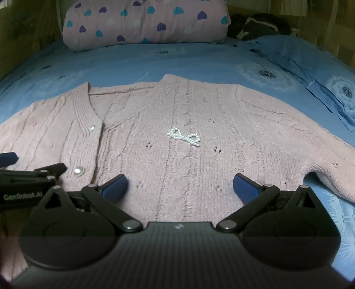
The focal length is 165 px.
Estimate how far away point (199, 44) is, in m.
0.685
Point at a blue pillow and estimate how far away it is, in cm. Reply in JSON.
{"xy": [311, 67], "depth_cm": 37.2}
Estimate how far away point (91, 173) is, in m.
0.149
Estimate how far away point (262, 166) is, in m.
0.147
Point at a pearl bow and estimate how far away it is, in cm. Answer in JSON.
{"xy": [186, 138], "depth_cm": 18.5}
